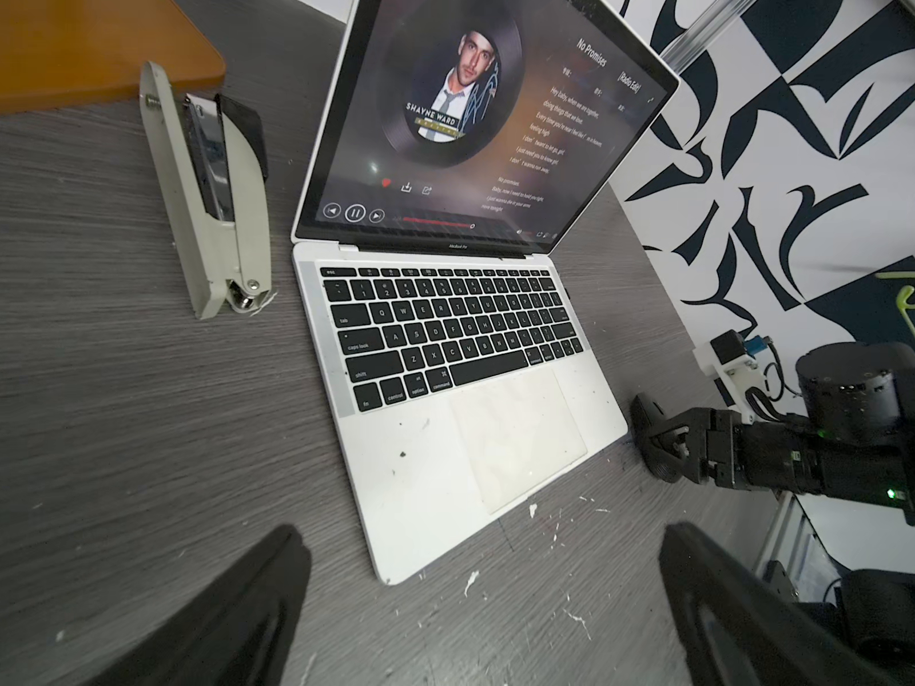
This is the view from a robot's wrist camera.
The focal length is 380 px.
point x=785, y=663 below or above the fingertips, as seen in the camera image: below
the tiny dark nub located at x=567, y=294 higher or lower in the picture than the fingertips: higher
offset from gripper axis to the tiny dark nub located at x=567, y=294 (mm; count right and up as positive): (+111, -89)
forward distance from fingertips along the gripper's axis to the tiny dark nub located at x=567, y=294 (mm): 379
